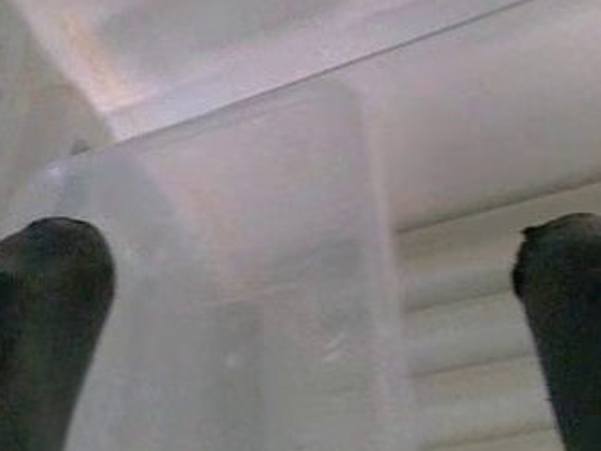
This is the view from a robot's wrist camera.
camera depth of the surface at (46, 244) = 3.3 inches
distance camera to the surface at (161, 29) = 10.4 inches
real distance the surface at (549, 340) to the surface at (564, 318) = 0.2 inches
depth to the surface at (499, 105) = 11.4 inches
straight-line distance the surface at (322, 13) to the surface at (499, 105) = 3.2 inches
